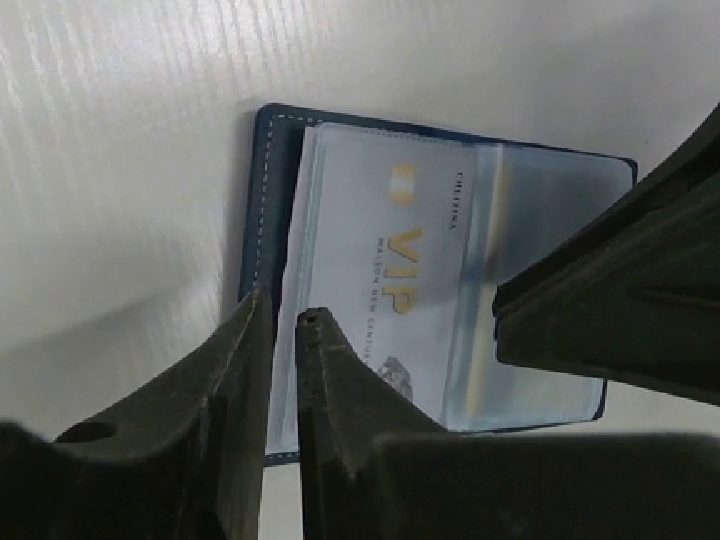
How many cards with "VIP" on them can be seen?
There is one card with "VIP" on it.
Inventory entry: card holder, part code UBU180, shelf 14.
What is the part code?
The part code is UBU180.
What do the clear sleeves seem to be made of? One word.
Plastic
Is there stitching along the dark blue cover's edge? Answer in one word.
Yes
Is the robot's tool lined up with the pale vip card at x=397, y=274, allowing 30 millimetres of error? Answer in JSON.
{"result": false}
